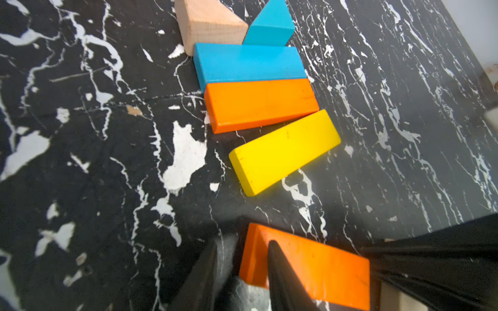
1. Please report the distance between the lens and the yellow bar.
Looks like 12.0 centimeters.
2. What would you say the width of the yellow bar is?
Around 2.9 centimeters across.
